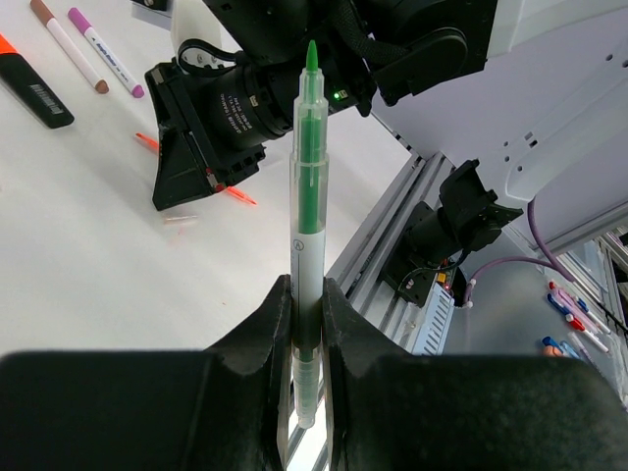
Prompt: What's the distance to the spot at pixel (166, 225) from the camera position (m)? Reply in plain English.
Response: The camera depth at the spot at pixel (166, 225) is 0.350 metres.

Prompt: Depth reading at the spot at pixel (316, 156) (m)? Reply in plain English.
Response: The camera sees the spot at pixel (316, 156) at a depth of 0.100 metres.

Prompt: Quick one: how much further out is the spot at pixel (376, 133) than the spot at pixel (504, 341) (m)? Reply in plain English.
Response: Taking the spot at pixel (504, 341) as the reference, the spot at pixel (376, 133) is farther away by 0.118 metres.

Prompt: Need depth of the spot at pixel (577, 136) from the camera. (Unit: m) Reply in plain English.
Response: Measured from the camera, the spot at pixel (577, 136) is 0.349 metres away.

